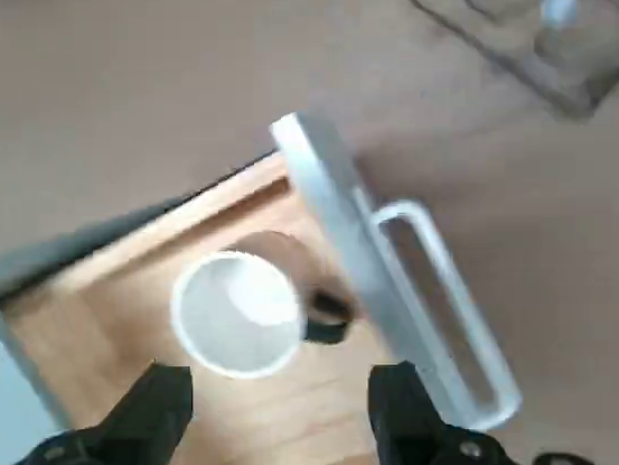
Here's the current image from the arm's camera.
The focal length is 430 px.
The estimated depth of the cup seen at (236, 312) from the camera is 36.4 centimetres.
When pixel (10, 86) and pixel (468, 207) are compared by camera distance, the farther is pixel (10, 86).
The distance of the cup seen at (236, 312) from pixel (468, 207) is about 30.2 centimetres.
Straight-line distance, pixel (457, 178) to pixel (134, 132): 41.1 centimetres.
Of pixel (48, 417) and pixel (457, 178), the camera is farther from pixel (457, 178).
